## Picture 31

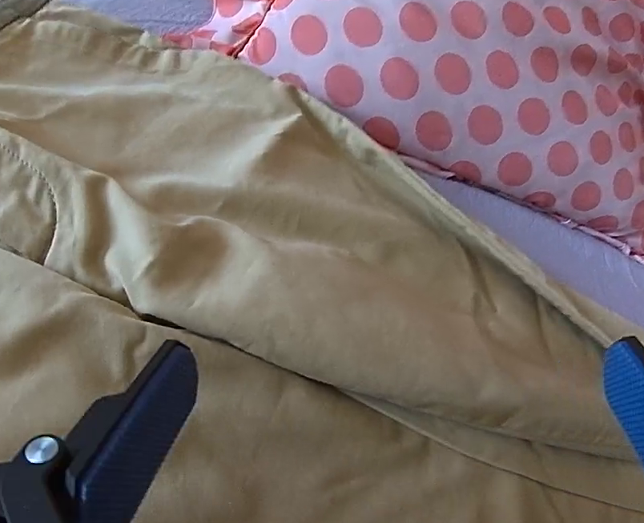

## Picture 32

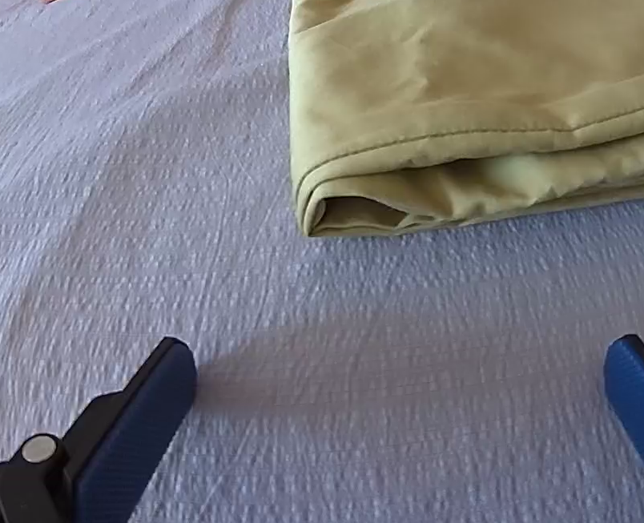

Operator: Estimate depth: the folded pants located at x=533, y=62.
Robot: 14.1 cm.
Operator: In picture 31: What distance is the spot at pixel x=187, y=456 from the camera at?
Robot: 14.3 cm.
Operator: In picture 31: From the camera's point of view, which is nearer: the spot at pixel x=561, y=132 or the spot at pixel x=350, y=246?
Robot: The spot at pixel x=350, y=246.
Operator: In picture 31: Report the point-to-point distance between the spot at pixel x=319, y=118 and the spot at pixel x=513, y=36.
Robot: 15.9 cm.
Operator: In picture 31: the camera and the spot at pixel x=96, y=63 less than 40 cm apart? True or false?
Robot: True.
